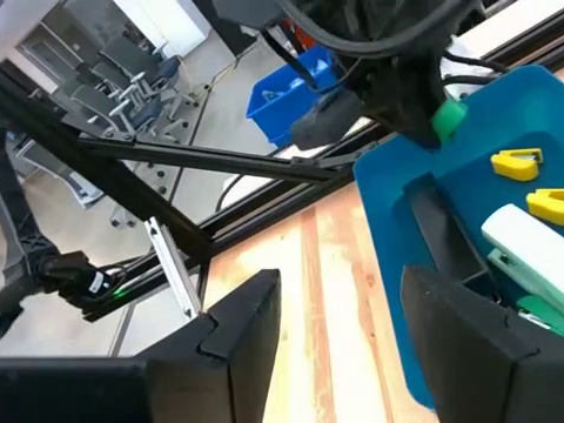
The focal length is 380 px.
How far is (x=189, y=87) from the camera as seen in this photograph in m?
4.895

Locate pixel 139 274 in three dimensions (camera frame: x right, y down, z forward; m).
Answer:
(-0.240, 0.106, 0.653)

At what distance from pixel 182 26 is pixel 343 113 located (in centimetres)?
533.0

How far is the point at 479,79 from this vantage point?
1.235 feet

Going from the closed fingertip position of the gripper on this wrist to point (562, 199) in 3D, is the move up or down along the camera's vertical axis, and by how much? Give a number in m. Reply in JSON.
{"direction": "up", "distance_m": 0.029}

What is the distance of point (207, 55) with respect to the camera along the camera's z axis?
4.865m

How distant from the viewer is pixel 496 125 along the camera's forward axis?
0.348m

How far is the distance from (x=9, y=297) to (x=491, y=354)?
2.212 ft

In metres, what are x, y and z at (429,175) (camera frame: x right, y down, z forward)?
(0.142, -0.034, 0.356)

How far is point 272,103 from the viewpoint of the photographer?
2.122 metres

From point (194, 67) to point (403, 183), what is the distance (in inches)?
200.66

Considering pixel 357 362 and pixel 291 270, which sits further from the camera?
pixel 291 270

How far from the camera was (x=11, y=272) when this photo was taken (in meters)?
0.581

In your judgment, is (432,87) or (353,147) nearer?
(432,87)

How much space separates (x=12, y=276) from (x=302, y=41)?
2150 mm

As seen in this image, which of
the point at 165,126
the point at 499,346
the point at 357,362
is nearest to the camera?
the point at 499,346

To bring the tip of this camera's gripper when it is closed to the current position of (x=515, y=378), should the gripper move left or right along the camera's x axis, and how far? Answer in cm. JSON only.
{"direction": "right", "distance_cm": 1.9}

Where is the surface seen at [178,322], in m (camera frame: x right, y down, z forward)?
(-0.140, 0.150, 0.519)

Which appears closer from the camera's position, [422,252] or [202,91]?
[422,252]

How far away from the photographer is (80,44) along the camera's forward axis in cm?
448.3

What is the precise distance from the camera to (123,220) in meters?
3.564

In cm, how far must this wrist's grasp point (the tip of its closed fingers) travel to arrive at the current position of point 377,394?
22.8

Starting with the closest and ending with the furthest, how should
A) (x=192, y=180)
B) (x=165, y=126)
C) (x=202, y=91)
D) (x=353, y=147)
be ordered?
(x=353, y=147) < (x=192, y=180) < (x=165, y=126) < (x=202, y=91)

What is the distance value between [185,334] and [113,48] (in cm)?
484.6

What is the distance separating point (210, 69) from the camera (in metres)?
4.900

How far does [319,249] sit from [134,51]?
459.9 cm

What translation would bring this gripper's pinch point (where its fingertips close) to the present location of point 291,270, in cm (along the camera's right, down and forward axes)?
(-0.5, 5.0, 33.6)
